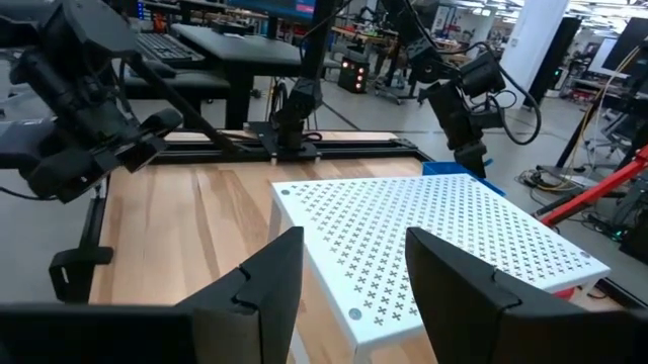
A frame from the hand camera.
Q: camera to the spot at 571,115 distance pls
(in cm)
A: 531.7 cm
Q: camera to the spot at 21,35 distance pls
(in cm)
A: 33.3 cm
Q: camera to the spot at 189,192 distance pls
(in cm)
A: 57.8 cm
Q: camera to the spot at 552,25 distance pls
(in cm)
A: 473.0 cm
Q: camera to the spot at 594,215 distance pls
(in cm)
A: 271.7 cm
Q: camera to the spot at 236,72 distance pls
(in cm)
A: 103.0 cm
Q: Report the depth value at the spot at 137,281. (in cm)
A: 39.5 cm
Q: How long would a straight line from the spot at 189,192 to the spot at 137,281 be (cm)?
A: 20.9 cm
